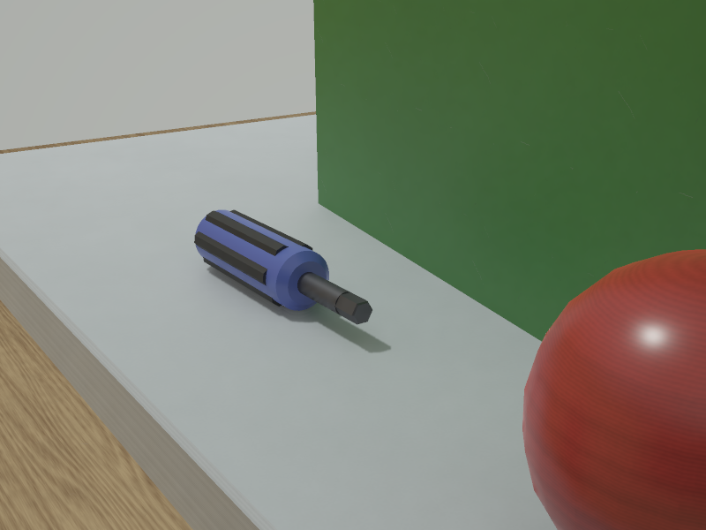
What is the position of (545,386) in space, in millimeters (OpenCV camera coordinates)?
(35, 22, 172)

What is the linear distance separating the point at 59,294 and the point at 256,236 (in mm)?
78

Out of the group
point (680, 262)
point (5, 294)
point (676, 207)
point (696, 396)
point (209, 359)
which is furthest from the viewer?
point (5, 294)

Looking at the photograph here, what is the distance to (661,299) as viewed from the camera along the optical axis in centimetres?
16.2

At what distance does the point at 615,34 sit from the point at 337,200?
20.9 centimetres

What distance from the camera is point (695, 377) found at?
0.15 m

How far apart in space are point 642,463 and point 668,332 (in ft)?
0.07

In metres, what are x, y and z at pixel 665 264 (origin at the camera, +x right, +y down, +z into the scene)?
(0.058, 0.000, 0.173)

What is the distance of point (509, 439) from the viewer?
9.71 inches

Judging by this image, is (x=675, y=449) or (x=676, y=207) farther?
(x=676, y=207)

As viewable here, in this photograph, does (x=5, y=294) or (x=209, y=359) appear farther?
(x=5, y=294)

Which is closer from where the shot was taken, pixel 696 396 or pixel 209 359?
pixel 696 396

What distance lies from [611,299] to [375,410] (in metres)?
0.11

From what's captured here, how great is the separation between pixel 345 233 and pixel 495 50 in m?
0.14

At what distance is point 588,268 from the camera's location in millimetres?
278

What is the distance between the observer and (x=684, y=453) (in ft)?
0.48

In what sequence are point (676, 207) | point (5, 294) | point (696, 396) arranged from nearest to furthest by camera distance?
point (696, 396) → point (676, 207) → point (5, 294)

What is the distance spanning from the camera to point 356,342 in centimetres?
30.7

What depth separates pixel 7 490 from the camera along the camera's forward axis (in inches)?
66.93

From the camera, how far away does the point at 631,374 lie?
15.5cm

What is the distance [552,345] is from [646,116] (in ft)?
0.32

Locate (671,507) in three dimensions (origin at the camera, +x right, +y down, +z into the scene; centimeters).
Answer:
(5.1, 3.9, 15.0)

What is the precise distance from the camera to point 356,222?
1.400ft
